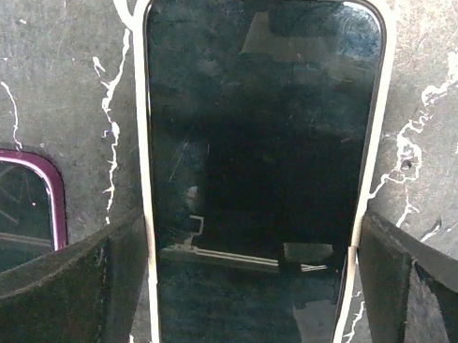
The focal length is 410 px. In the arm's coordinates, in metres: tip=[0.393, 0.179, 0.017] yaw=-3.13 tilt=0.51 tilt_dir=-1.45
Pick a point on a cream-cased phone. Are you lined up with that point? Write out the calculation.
Cream-cased phone: at (266, 175)
Going straight down, the gripper lands at: (252, 219)
Gap right in the picture ≈ 0.006 m
Gap up in the picture ≈ 0.020 m
Picture right, in the arm's axes = (cos(yaw), sin(yaw)) = (cos(-3.13), sin(-3.13)) = (-1.000, -0.012)
Picture up, in the arm's axes = (-sin(yaw), cos(yaw)) = (0.012, -1.000)
Move = gap right * picture right + gap up * picture up = 0.006 * (-1.000, -0.012) + 0.020 * (0.012, -1.000) = (-0.006, -0.020) m
New position = tip + move = (0.393, 0.179) + (-0.006, -0.020) = (0.387, 0.159) m
Distance to move = sqrt((-0.006)^2 + (-0.020)^2) = 0.021 m
Lined up (within 0.02 m)? 0.021 >= 0.02, so no
